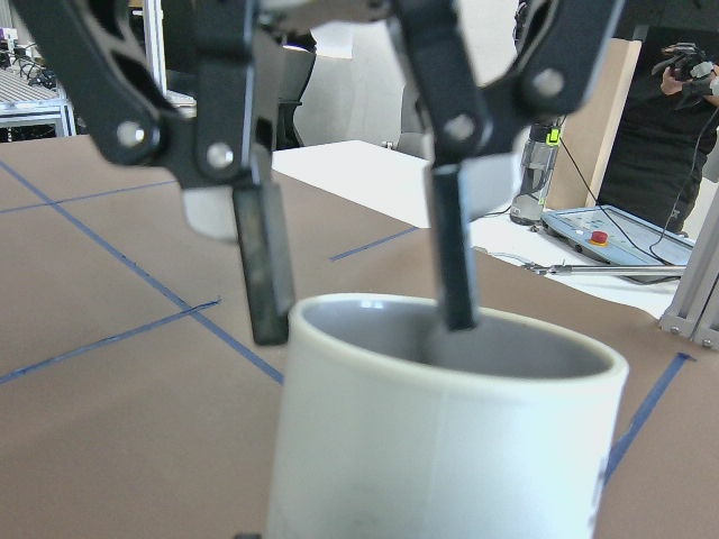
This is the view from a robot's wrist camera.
Input: Determine whether the cup at (449, 450) is positioned farther from the camera than the spot at (7, 389).
Output: no
Input: closer one? the spot at (27, 313) / the spot at (498, 117)
Output: The spot at (498, 117) sits closer.
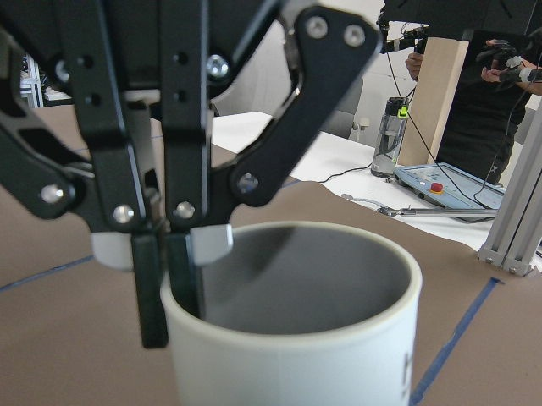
Input: Determine whether the spot at (57, 28) is positioned farther from the camera than the spot at (419, 164).
Output: no
Input: closer one? the spot at (478, 130) / the cup at (295, 356)
Output: The cup at (295, 356) sits closer.
